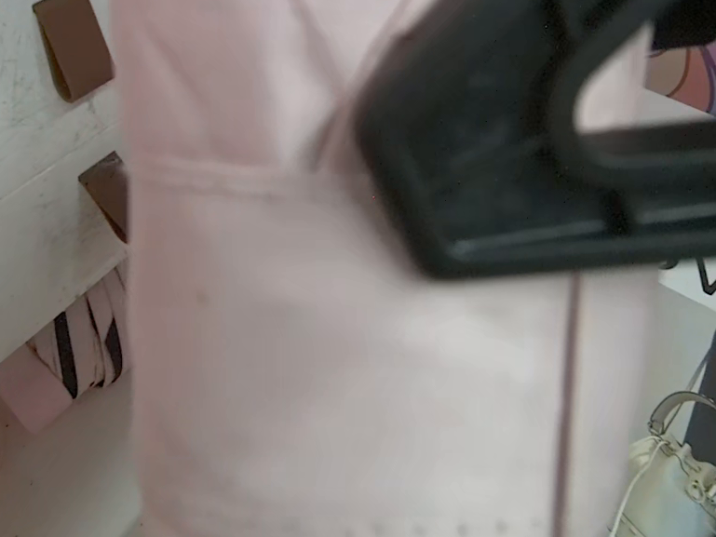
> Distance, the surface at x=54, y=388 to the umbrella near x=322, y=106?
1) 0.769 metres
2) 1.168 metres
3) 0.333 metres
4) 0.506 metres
3
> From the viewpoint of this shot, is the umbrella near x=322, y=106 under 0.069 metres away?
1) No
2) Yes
2
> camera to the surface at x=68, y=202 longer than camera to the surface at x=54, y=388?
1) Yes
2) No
2
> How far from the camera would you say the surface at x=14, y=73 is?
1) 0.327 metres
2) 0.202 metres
2
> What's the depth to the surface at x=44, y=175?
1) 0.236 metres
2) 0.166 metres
1
